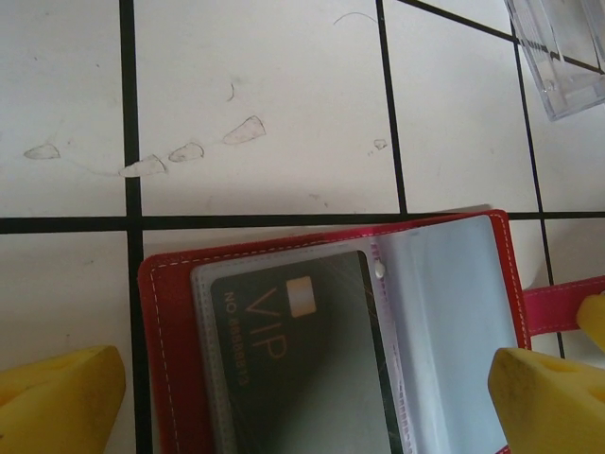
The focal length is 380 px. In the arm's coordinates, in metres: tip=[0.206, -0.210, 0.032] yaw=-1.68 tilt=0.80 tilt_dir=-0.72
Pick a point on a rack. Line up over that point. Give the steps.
Rack: pixel (567, 58)
Where the gripper would land: (280, 357)
Error right in the picture ≈ 0.201 m
Error up in the picture ≈ 0.165 m
Picture right, in the arm's axes = (cos(yaw), sin(yaw)) = (cos(-1.68), sin(-1.68)) = (-0.109, -0.994)
Picture up, in the arm's axes = (-sin(yaw), cos(yaw)) = (0.994, -0.109)
Move = error right × picture right + error up × picture up = 0.201 × (-0.109, -0.994) + 0.165 × (0.994, -0.109) = (0.142, -0.218) m
Goal = tip + move = (0.206, -0.210) + (0.142, -0.218) = (0.348, -0.428) m
Length of the move = √(0.142² + (-0.218)²) = 0.260 m
Lined up before the move (within 0.02 m)? 0.260 ≥ 0.02, so no
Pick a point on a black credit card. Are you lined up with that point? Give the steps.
Black credit card: pixel (293, 355)
Where the gripper would land: (280, 357)
Error right in the picture ≈ 0.004 m
Error up in the picture ≈ 0.000 m
Picture right, in the arm's axes = (cos(yaw), sin(yaw)) = (cos(-1.68), sin(-1.68)) = (-0.109, -0.994)
Picture up, in the arm's axes = (-sin(yaw), cos(yaw)) = (0.994, -0.109)
Move = error right × picture right + error up × picture up = 0.004 × (-0.109, -0.994) + 0.000 × (0.994, -0.109) = (0.000, -0.004) m
Goal = tip + move = (0.206, -0.210) + (0.000, -0.004) = (0.206, -0.214) m
Length of the move = √(0.000² + (-0.004)²) = 0.004 m
Lined up (within 0.02 m)? 0.004 < 0.02, so yes
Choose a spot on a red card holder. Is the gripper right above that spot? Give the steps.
Red card holder: pixel (169, 358)
Where the gripper would land: (280, 357)
Error right in the picture ≈ -0.030 m
Error up in the picture ≈ 0.002 m
Picture right, in the arm's axes = (cos(yaw), sin(yaw)) = (cos(-1.68), sin(-1.68)) = (-0.109, -0.994)
Picture up, in the arm's axes = (-sin(yaw), cos(yaw)) = (0.994, -0.109)
Move = error right × picture right + error up × picture up = -0.030 × (-0.109, -0.994) + 0.002 × (0.994, -0.109) = (0.005, 0.030) m
Goal = tip + move = (0.206, -0.210) + (0.005, 0.030) = (0.211, -0.180) m
Length of the move = √(0.005² + 0.030²) = 0.030 m
Lined up (within 0.02 m)? 0.030 ≥ 0.02, so no
